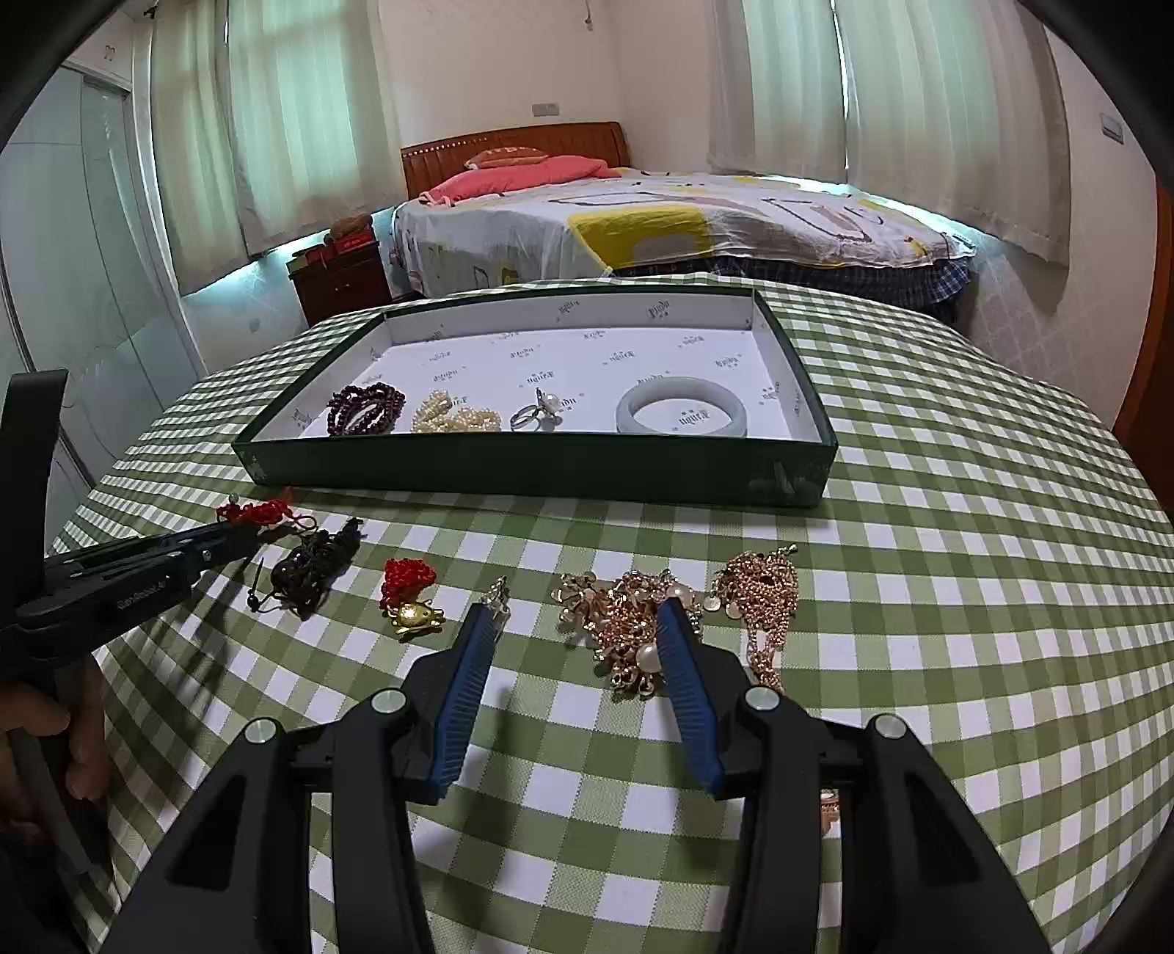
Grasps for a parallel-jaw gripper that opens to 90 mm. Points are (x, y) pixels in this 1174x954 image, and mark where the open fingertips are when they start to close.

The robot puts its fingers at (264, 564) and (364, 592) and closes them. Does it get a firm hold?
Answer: No

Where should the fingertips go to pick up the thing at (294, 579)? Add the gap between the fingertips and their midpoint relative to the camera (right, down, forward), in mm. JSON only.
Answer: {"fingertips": [[302, 645], [327, 515]], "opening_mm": 77, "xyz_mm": [-116, 30, 176]}

